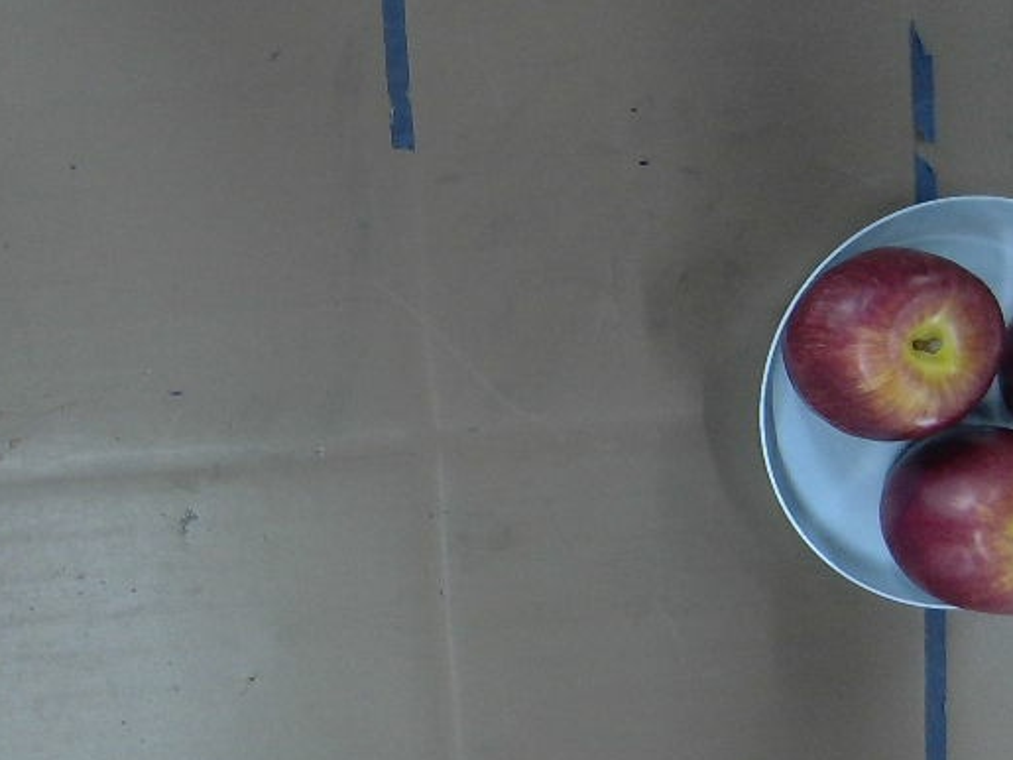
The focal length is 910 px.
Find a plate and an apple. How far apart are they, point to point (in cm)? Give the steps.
Plate: at (829, 473), depth ≈ 41.6 cm
Apple: at (893, 335), depth ≈ 35.0 cm
Gap in the image plane ≈ 5.4 cm
Depth gap = 41.6 - 35.0 = 6.6 cm
Straight-line distance = √(gap in the image plane² + depth gap²) = √(5.4² + 6.6²) = 8.5 cm
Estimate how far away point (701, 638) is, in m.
0.43
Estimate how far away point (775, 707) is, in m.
0.44
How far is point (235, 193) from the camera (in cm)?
41.8
